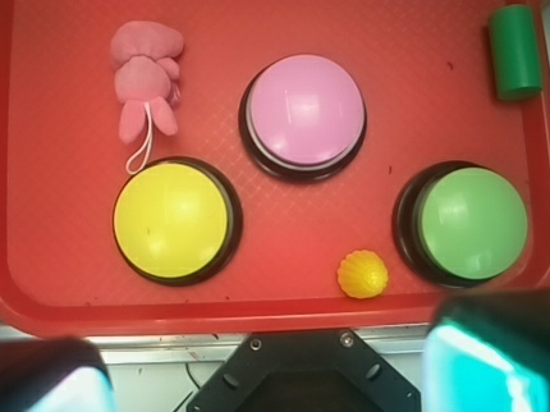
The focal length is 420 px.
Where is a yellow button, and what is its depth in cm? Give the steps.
Location: (175, 219)
Opposite edges: (114, 220), (229, 220)
Size in pixels = 229 - 114 = 115 px
Physical size ≈ 7.1 cm
Distance = focal length · physical size / size in pixels = 420 · 7.1 / 115 = 25.9 cm
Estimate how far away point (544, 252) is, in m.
0.287
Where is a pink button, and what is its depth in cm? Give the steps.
Location: (305, 114)
Opposite edges: (246, 113), (365, 113)
Size in pixels = 365 - 246 = 119 px
Physical size ≈ 7.6 cm
Distance = focal length · physical size / size in pixels = 420 · 7.6 / 119 = 26.8 cm
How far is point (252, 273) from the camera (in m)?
0.285
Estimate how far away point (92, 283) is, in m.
0.283
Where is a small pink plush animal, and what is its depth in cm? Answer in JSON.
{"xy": [146, 74], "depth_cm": 25.9}
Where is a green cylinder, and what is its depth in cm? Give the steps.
Location: (514, 50)
Opposite edges: (508, 5), (520, 99)
Size in pixels = √((520 - 508)² + (99 - 5)²) = 95 px
Physical size ≈ 6.5 cm
Distance = focal length · physical size / size in pixels = 420 · 6.5 / 95 = 28.7 cm
